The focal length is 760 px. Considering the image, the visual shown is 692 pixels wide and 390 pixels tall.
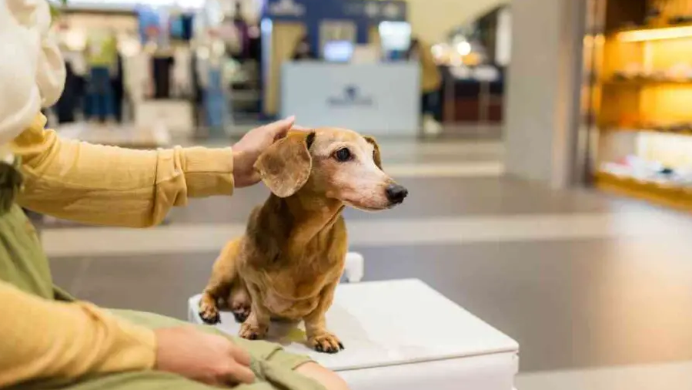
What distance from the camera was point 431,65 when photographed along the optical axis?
11.9 m

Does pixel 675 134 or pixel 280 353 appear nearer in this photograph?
pixel 280 353

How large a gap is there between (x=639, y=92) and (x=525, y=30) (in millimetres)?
1005

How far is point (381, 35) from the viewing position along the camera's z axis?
39.9 ft

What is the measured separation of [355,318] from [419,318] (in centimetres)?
13

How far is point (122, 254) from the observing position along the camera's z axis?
3471mm

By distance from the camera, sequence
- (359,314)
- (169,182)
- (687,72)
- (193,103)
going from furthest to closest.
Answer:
(193,103) > (687,72) > (359,314) > (169,182)

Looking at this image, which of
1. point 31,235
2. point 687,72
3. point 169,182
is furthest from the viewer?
point 687,72

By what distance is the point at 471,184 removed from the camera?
576cm

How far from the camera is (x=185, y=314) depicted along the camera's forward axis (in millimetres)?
1983

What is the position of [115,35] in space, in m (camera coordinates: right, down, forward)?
(-3.27, -2.25, 10.74)

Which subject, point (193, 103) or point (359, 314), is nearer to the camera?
point (359, 314)

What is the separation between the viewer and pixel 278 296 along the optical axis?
1386 mm

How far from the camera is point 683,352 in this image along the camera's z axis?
2239 mm

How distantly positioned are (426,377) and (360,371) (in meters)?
0.12

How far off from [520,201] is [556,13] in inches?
60.6

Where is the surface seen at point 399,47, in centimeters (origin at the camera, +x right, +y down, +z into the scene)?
(86, -236, 1216)

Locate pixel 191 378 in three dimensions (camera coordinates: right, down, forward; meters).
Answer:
(-0.19, 0.22, 0.91)

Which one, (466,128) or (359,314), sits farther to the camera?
(466,128)

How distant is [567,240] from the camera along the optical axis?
3.82 metres

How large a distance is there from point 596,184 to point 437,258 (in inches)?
112

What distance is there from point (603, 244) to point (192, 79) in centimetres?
795

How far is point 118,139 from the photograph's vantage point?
2.16 metres
